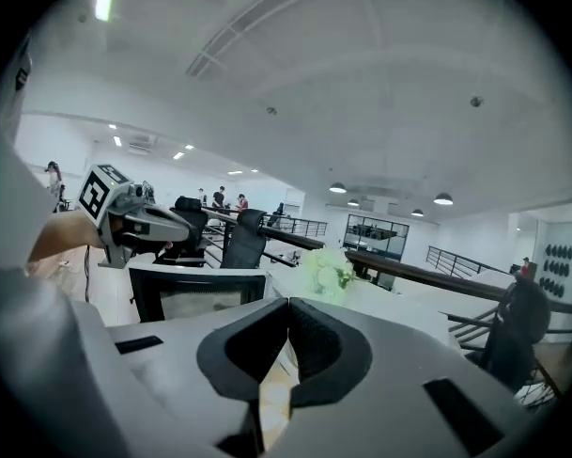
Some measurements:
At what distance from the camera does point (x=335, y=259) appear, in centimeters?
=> About 28.5 cm.
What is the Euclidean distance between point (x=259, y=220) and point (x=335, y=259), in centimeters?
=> About 74.5 cm, straight-line.
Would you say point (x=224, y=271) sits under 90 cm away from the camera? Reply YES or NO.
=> YES
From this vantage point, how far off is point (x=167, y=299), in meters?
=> Somewhere near 0.286 m.
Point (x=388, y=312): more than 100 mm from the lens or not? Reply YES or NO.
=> YES
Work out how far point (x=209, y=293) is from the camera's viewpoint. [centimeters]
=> Around 33.7 cm.
